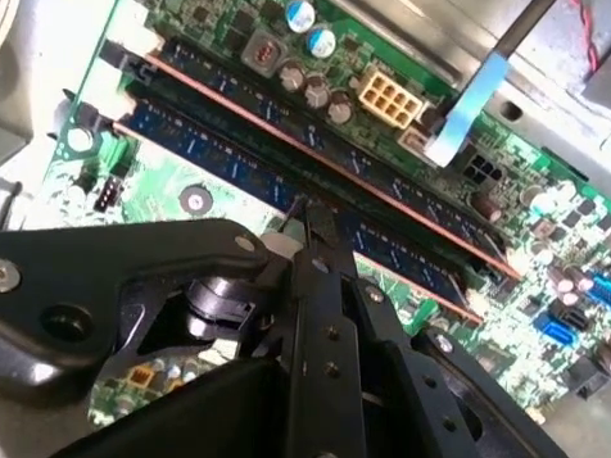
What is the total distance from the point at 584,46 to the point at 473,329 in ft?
0.380

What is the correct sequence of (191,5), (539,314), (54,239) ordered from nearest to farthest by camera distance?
1. (54,239)
2. (191,5)
3. (539,314)

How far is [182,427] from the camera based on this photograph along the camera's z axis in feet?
0.217

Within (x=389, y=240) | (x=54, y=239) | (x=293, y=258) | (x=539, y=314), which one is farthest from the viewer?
(x=539, y=314)

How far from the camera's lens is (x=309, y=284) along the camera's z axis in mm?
110

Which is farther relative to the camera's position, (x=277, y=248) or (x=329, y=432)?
(x=277, y=248)

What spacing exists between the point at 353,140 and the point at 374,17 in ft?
0.131

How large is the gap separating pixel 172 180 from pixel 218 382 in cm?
11.5

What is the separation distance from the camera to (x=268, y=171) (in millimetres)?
167

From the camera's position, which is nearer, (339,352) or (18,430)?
(18,430)

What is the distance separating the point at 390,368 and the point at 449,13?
132mm

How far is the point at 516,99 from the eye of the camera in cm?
18.4

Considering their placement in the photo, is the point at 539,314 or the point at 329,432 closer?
the point at 329,432

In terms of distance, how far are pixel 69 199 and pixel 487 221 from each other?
153mm

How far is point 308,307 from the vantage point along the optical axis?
0.322 feet

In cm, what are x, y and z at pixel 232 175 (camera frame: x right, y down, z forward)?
(-2.2, -1.6, 15.4)

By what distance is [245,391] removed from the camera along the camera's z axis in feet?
0.255

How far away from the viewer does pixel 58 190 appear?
0.178m

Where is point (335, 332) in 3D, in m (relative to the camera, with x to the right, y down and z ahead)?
(0.006, 0.019, 0.093)

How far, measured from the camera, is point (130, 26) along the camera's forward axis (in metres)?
0.154

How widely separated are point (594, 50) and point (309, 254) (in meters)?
0.135

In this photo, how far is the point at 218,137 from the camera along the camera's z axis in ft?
0.530

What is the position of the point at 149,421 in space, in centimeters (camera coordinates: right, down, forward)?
(-2.0, 2.5, 6.5)
